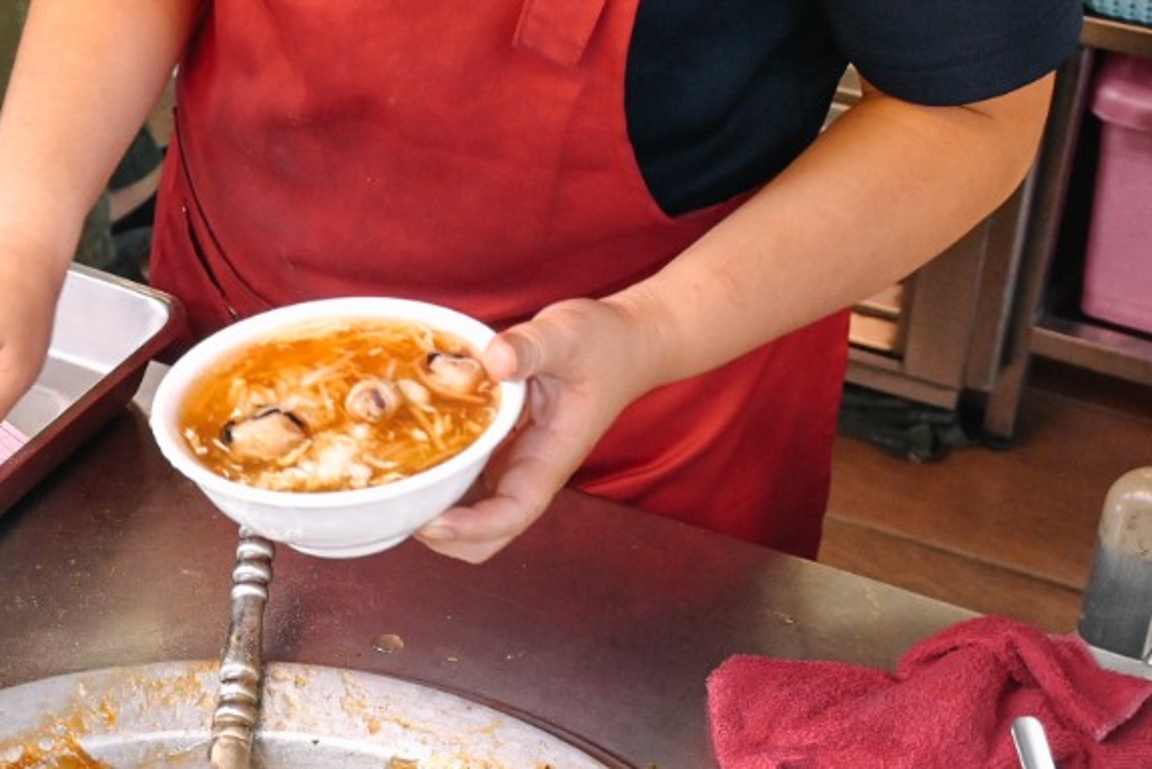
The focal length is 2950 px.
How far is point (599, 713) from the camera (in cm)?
128.8
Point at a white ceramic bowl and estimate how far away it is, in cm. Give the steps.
Position in the image: (354, 506)
Edge pixels: (151, 426), (492, 452)
Apparent size = sqrt((492 - 151)**2 + (452 - 426)**2) = 342 px
Real size ~ 13.1 cm
Distance = focal length * real size / apparent size = 2950 * 13.1 / 342 = 113.0 cm
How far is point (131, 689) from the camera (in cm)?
129.7
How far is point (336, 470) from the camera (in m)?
1.147
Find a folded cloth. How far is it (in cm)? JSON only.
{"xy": [932, 737], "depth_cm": 119.1}
